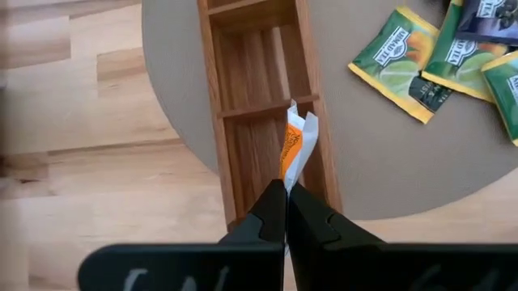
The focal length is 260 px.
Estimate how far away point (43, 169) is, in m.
0.266
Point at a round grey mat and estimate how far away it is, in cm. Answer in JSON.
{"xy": [388, 153], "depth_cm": 21.0}
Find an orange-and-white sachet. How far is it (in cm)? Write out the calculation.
Location: (295, 145)
Edge pixels: (283, 146), (313, 150)
Span in pixels = sqrt((313 - 283)^2 + (150 - 146)^2) = 30 px
Actual span: about 1.2 cm
Depth = focal length * actual span / span in pixels = 260 * 1.2 / 30 = 10.4 cm
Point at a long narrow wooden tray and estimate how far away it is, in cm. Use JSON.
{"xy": [259, 97], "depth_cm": 22.2}
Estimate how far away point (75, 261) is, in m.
0.255
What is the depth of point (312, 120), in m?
0.109
